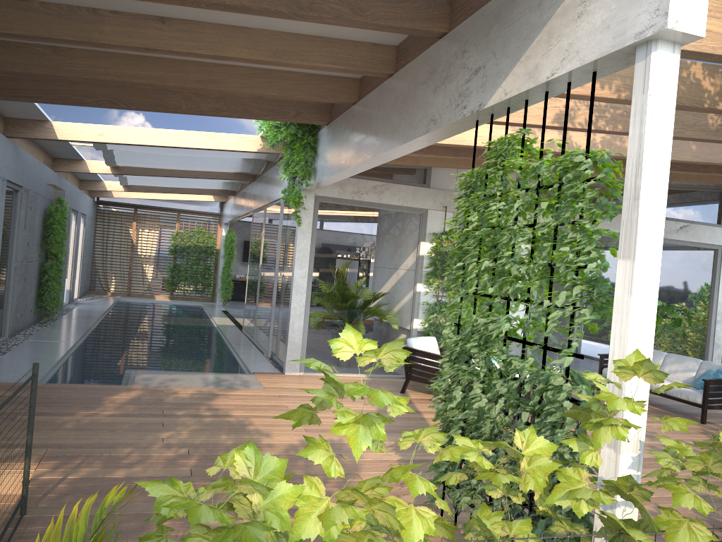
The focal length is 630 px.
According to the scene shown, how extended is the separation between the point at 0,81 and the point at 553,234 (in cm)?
628

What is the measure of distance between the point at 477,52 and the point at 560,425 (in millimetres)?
2396

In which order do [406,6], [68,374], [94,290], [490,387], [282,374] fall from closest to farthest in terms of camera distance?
1. [490,387]
2. [406,6]
3. [68,374]
4. [282,374]
5. [94,290]

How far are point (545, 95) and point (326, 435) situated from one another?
3903 millimetres

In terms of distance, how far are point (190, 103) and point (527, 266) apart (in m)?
5.29

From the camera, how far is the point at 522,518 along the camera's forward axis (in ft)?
10.1

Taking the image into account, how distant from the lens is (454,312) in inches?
163

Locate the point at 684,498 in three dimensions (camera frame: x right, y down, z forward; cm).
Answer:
(99, 69, 191)

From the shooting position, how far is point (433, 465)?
14.3 feet

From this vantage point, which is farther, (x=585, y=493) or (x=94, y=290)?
(x=94, y=290)

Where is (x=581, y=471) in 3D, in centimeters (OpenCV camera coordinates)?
(72, 65, 203)

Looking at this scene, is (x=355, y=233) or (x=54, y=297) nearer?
(x=355, y=233)

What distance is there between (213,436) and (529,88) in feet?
13.4

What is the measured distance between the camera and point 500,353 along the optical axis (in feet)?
11.7

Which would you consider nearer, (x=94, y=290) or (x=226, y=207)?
(x=226, y=207)

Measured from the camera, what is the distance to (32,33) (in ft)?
15.6

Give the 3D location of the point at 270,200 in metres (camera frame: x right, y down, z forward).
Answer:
(-1.71, -1.33, 11.78)

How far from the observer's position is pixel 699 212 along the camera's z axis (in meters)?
11.4

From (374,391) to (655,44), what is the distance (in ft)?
6.57

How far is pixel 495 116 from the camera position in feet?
13.3

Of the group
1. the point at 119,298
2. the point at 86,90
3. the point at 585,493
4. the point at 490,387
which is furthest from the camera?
the point at 119,298

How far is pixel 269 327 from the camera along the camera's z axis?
10772 millimetres

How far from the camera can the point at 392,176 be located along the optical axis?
31.5ft
